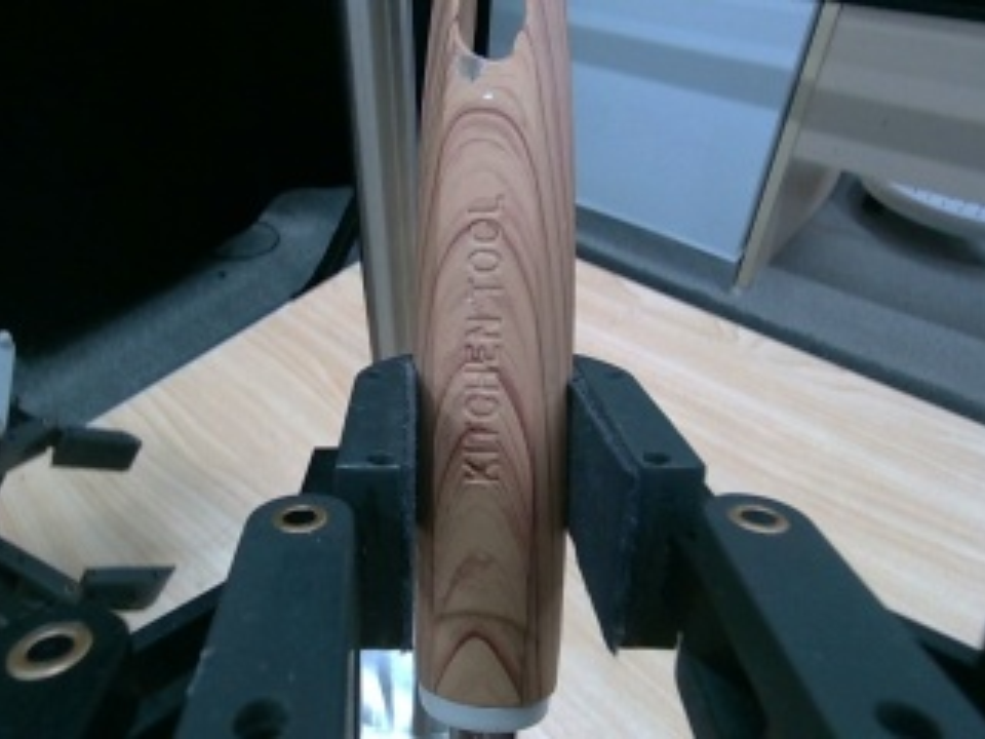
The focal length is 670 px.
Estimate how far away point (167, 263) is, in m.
1.563
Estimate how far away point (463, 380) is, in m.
0.093
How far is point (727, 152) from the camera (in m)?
1.342
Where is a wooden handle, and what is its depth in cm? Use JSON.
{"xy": [497, 235], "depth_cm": 9.1}
